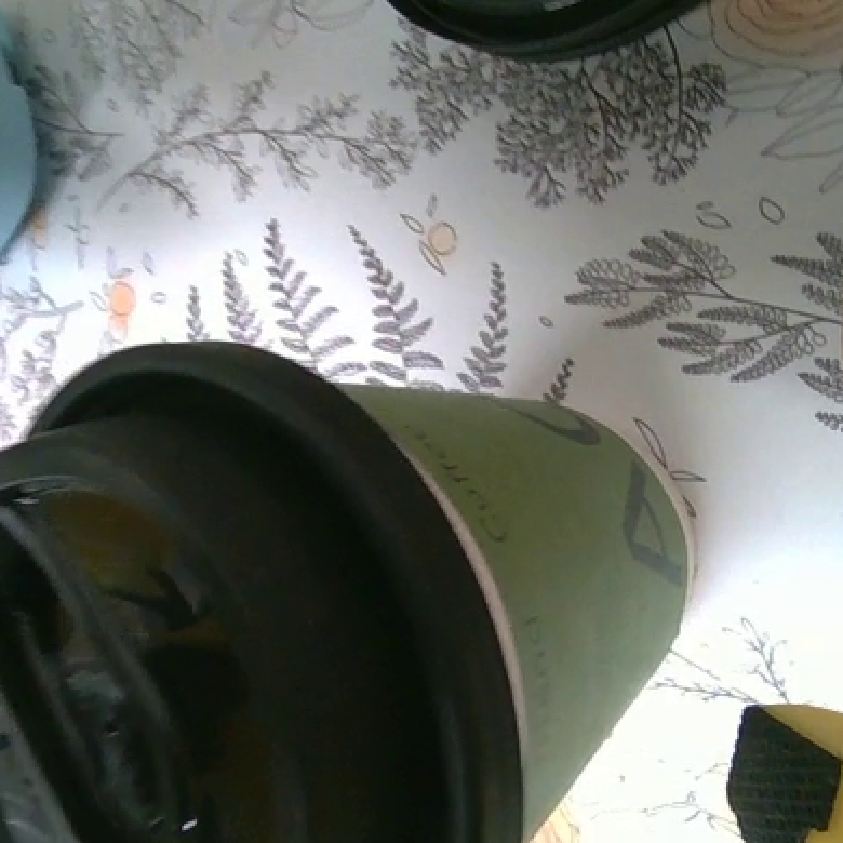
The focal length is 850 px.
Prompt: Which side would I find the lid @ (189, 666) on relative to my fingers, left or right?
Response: Left

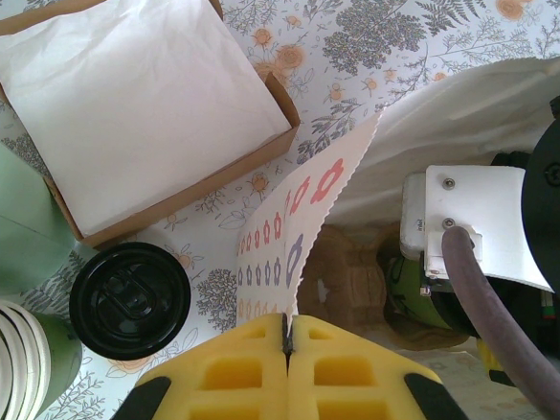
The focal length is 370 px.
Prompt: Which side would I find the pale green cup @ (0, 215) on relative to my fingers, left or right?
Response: Left

